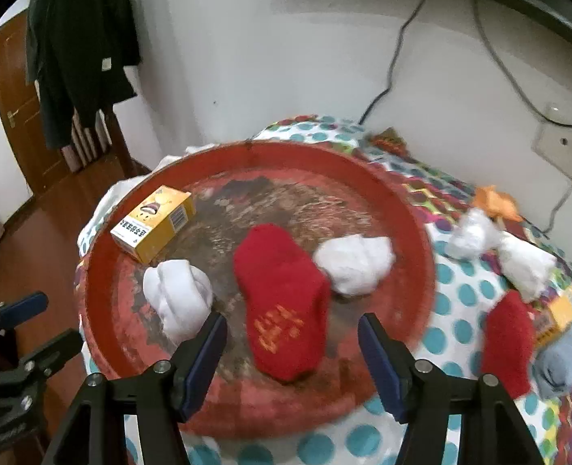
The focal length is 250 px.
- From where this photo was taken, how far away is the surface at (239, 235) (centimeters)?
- 24.8 centimeters.
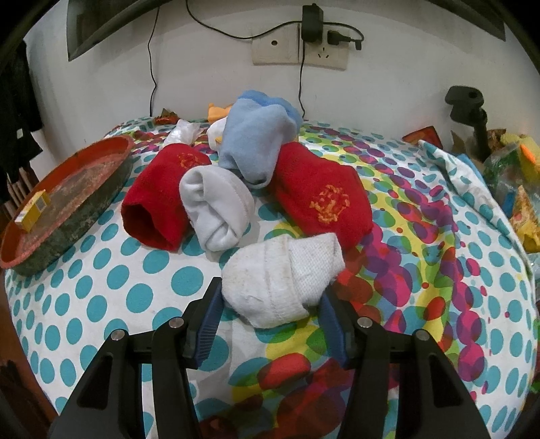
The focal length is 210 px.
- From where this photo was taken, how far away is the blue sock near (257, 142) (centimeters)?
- 14.4 centimeters.
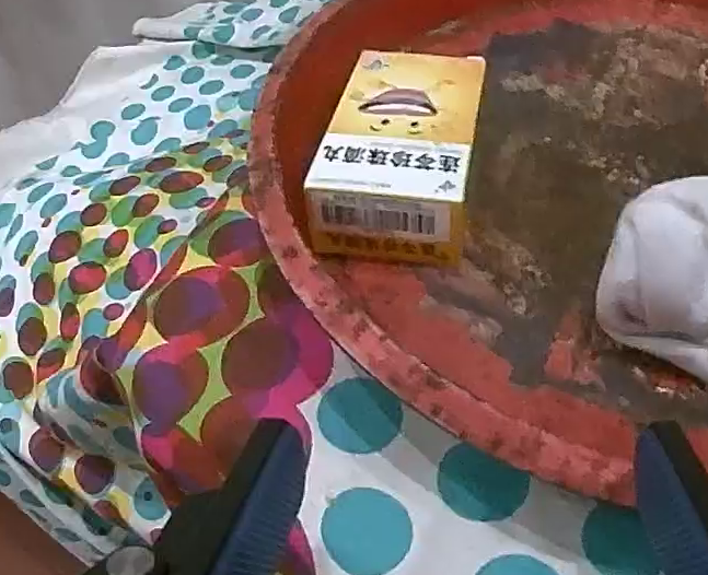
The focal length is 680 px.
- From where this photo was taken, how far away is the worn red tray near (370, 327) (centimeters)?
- 16.1 centimeters.
